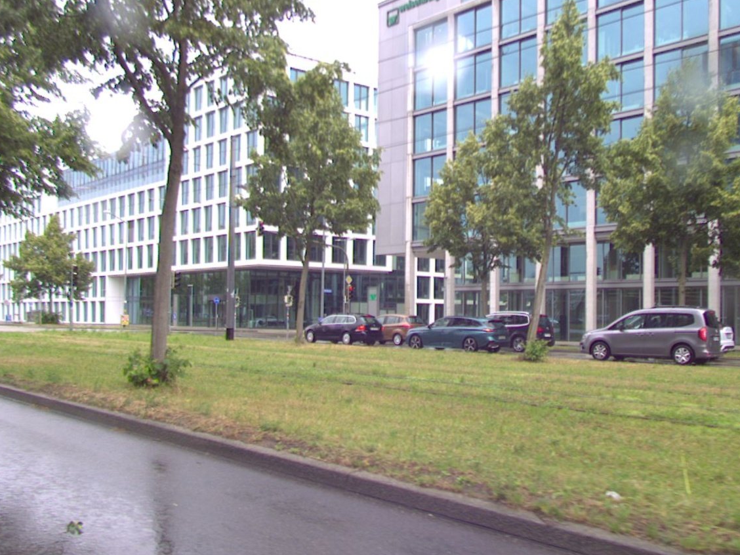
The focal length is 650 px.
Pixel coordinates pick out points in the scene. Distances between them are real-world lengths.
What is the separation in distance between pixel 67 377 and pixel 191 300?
2567 inches

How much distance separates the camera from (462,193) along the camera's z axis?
3595cm

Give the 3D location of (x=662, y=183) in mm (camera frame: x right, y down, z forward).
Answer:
(12081, -3781, 26488)

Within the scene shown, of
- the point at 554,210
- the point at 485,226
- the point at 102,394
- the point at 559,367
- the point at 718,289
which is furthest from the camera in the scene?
the point at 718,289

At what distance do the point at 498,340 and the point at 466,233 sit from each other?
37.1 feet

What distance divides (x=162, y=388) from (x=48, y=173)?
9.00 meters

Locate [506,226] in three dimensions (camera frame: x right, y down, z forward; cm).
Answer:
(661, -241, 3135)

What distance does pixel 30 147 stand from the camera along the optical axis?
16274mm

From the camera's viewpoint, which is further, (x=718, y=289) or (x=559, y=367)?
(x=718, y=289)

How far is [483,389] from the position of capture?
10953mm

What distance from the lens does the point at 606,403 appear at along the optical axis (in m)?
9.06

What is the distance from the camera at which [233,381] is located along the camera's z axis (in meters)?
12.4

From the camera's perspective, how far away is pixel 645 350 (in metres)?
20.5

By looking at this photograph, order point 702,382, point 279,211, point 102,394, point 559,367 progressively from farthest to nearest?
point 279,211 > point 559,367 > point 702,382 > point 102,394

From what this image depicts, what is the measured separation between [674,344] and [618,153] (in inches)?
250

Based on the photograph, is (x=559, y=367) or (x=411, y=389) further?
(x=559, y=367)

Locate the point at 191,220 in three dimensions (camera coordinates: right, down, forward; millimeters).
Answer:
(-20445, -6371, 76709)

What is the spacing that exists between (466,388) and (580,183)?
9776 mm

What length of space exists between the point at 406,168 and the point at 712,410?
150ft

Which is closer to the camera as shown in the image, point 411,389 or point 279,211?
point 411,389

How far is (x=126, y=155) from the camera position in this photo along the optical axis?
9.12 metres

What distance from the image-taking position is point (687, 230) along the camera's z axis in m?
26.8

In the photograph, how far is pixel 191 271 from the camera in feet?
250
